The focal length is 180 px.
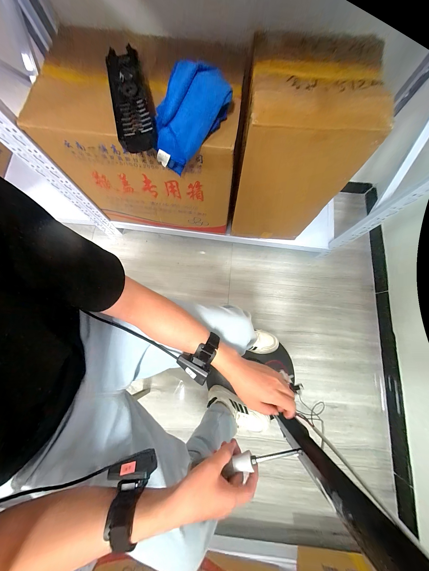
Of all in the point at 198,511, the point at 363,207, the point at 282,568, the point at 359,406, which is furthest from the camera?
the point at 363,207

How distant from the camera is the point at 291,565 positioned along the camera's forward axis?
25.56 inches

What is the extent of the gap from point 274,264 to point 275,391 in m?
0.815

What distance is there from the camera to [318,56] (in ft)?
1.370

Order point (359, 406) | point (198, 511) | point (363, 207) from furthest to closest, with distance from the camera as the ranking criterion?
1. point (363, 207)
2. point (359, 406)
3. point (198, 511)

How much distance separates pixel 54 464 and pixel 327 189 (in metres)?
0.917

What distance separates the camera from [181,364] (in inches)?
14.36

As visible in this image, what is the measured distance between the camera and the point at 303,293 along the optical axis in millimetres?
1012

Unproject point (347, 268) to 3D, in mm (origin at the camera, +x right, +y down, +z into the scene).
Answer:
(754, -99, 1044)

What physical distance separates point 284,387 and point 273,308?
685 millimetres

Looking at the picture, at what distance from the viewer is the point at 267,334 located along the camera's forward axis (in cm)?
85.3

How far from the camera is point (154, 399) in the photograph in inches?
33.92

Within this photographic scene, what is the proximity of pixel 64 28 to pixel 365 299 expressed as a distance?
5.456ft

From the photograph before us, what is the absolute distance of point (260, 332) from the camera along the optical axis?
84.6cm

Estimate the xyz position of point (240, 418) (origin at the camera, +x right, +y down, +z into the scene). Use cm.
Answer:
(10.1, 52.2, 72.3)

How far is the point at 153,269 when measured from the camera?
989 millimetres

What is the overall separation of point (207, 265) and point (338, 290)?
2.415 feet

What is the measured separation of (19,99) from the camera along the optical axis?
536 millimetres

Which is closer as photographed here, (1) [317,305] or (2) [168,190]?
(2) [168,190]

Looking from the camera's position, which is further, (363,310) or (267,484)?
(363,310)

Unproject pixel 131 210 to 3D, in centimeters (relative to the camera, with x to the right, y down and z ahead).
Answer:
(-36.9, -33.1, 81.5)

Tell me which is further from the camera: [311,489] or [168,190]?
[311,489]

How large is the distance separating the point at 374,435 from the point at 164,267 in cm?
133.2
